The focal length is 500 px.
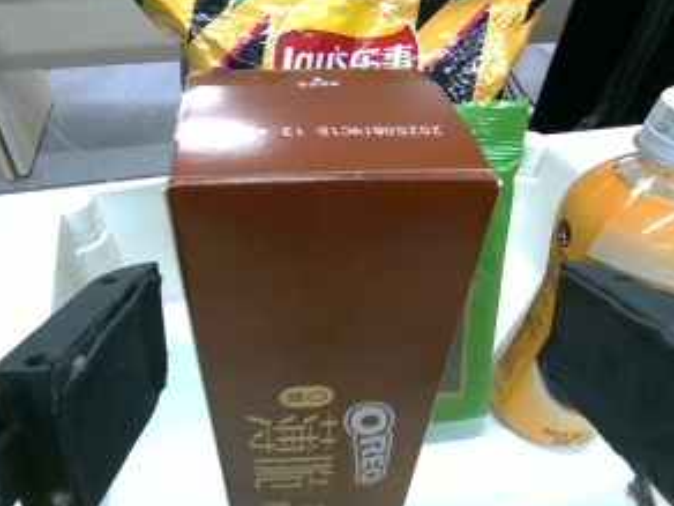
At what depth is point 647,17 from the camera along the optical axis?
3.881 ft

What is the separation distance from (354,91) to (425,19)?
118mm

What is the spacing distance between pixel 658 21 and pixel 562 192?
114.9 centimetres

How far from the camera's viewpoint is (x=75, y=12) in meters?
1.27

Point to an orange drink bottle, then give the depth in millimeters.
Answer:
(656, 227), 170 millimeters

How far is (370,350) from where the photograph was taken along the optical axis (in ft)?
0.34

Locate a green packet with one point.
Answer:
[488,262]

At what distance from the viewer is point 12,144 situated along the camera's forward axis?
1433 millimetres

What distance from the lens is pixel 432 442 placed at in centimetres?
24.6

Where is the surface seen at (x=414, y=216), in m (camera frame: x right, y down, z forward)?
(0.013, -0.006, 0.083)

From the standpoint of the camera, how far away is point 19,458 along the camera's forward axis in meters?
0.06

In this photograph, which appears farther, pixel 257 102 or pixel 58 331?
pixel 257 102

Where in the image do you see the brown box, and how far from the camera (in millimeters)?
(326, 322), 97 millimeters

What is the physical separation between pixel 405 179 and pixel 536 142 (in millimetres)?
278

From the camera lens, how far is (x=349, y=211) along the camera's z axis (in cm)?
8.1

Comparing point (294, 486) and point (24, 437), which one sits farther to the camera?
point (294, 486)

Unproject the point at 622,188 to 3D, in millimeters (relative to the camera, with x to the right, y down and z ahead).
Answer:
(100, -23, 178)

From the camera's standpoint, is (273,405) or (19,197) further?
(19,197)

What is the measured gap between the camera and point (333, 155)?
0.08 meters

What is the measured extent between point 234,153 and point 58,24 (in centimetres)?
150.9
